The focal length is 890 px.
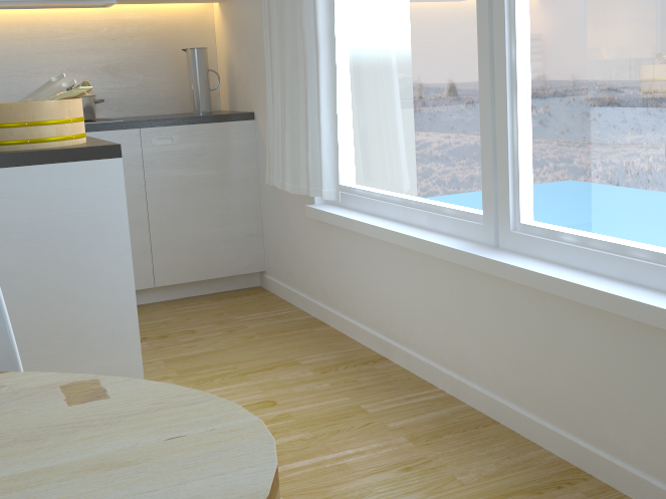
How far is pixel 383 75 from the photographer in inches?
136

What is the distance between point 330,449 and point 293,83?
1704mm

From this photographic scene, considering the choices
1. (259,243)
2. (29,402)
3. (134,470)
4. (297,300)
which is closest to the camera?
(134,470)

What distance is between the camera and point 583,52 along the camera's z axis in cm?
238

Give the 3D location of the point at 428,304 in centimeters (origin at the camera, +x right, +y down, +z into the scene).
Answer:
(34, 20, 317)

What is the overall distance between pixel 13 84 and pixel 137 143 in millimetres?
832

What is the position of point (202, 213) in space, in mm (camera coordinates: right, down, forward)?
(-674, -188, 4615)

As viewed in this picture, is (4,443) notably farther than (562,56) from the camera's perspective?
No

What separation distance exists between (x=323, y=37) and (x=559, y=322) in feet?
5.41

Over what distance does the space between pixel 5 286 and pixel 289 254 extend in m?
2.01

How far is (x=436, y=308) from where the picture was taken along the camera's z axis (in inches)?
123

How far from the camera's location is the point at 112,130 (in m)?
4.37

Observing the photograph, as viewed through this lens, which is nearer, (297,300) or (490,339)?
(490,339)

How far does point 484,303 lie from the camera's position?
9.28ft

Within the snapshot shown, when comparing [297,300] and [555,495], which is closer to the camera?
[555,495]

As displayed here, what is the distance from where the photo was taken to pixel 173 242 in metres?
4.58

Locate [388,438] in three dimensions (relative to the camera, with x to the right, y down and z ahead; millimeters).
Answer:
(172, 584, 2764)

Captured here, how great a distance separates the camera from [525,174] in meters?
2.69

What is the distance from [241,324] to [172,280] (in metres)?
0.64

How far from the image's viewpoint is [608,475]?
2.36 m

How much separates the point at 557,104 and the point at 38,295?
159cm

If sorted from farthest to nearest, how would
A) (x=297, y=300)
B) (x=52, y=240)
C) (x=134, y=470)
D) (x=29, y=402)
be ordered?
(x=297, y=300) → (x=52, y=240) → (x=29, y=402) → (x=134, y=470)

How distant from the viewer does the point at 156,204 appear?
451 cm
